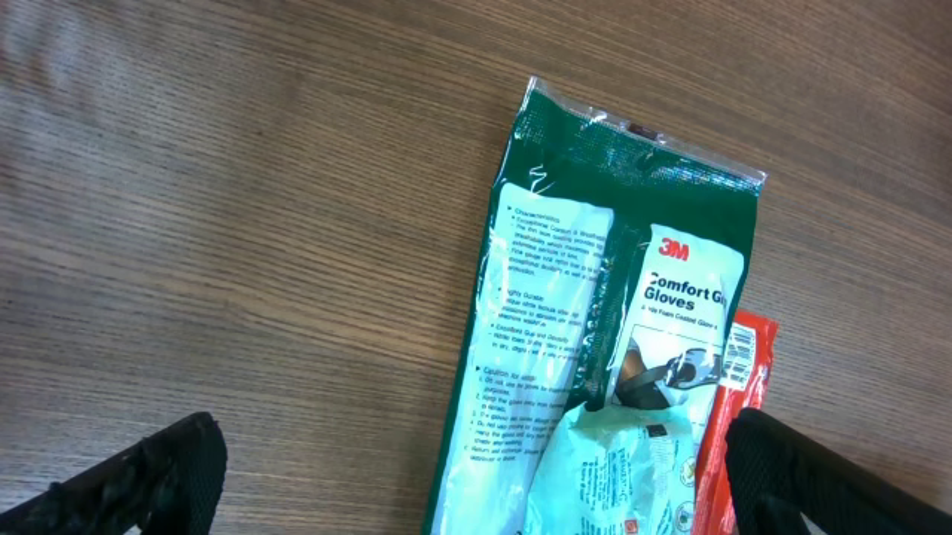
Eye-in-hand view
Operator: Of the package at x=622, y=216 and the barcode label, which do my fingertips lie closer to?
Robot: package
